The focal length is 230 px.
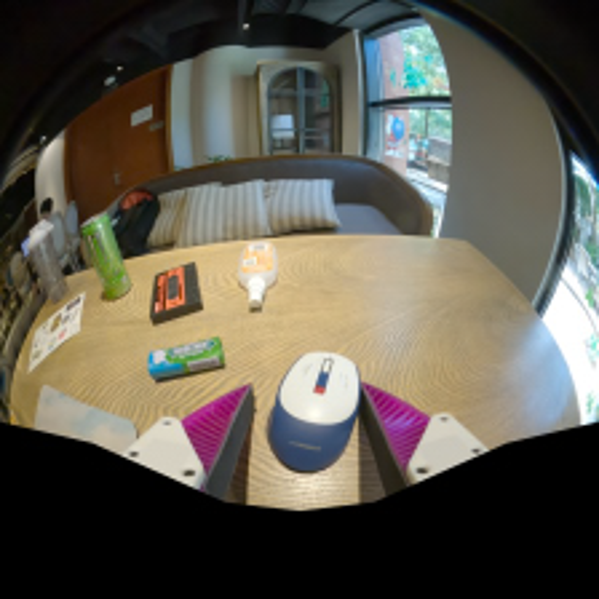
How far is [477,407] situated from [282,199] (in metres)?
1.086

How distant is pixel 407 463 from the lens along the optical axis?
0.065 meters

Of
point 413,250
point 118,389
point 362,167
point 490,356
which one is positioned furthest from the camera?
point 362,167

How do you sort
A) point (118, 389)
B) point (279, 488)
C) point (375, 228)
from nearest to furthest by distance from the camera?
1. point (279, 488)
2. point (118, 389)
3. point (375, 228)

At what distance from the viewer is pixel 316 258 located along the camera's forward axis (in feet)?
1.417

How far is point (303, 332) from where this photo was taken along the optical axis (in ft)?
0.956

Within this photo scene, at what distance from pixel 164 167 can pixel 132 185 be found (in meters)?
0.521

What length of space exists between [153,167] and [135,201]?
1600mm

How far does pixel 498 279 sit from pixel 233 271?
1.849 feet

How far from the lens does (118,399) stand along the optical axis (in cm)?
20.2

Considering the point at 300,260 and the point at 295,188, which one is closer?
the point at 300,260

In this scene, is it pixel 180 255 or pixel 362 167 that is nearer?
pixel 180 255

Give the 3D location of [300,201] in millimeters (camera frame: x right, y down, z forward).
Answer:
(4, -452, 1029)

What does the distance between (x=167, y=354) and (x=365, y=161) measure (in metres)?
1.341

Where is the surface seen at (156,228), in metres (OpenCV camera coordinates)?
(-0.744, -0.364, 1.009)

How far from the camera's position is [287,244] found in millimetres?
478

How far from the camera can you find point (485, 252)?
73.5 cm

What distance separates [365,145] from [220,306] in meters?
2.080

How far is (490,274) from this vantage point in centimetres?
39.1

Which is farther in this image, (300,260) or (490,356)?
(300,260)

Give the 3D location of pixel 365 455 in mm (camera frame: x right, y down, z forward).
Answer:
(59, 142, 170)

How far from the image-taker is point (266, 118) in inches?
67.49

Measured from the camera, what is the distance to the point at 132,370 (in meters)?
0.238
